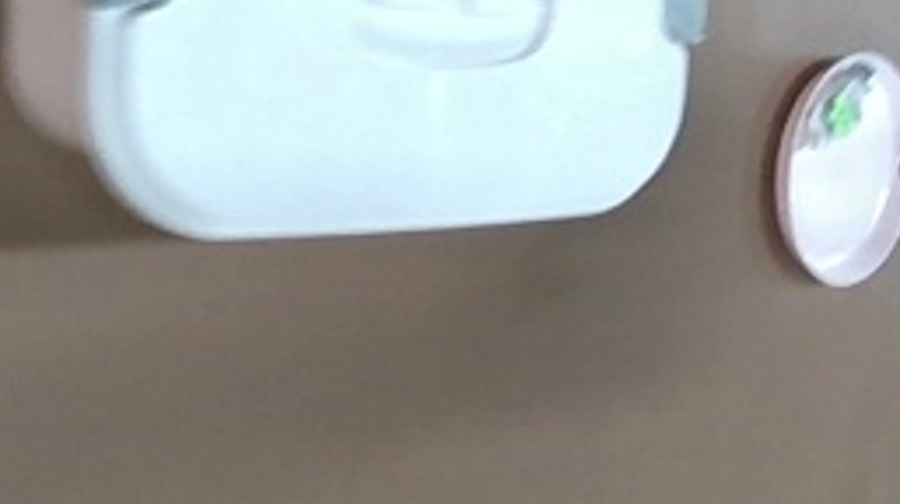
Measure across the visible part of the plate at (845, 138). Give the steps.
Real span ~ 18.3 cm
Opposite edges: (834, 285), (854, 55)
Span in the image = sqrt((854 - 834)**2 + (285 - 55)**2) = 231 px
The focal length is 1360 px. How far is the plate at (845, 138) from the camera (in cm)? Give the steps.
Depth = focal length * real span / span in the image = 1360 * 18.3 / 231 = 107.7 cm
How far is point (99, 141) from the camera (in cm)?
49.3
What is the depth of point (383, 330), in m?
0.771
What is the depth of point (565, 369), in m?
0.880
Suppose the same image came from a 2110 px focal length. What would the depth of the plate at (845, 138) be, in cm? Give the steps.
Depth = focal length * real span / span in the image = 2110 * 18.3 / 231 = 167.2 cm
